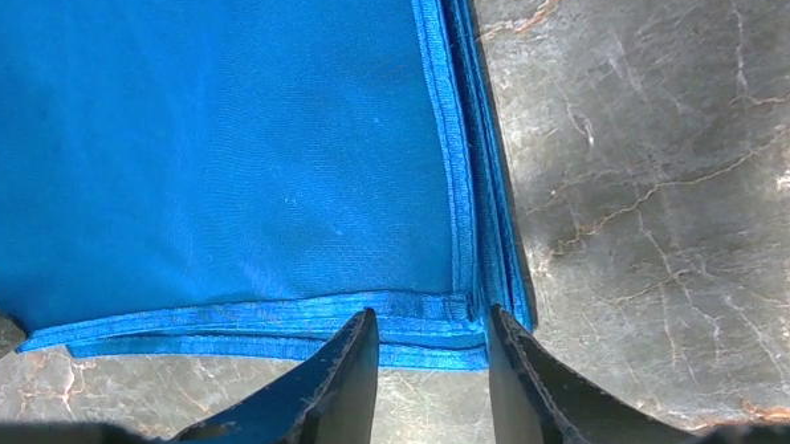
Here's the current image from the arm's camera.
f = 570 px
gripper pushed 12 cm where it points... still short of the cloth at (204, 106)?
no

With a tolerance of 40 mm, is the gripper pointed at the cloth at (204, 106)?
no

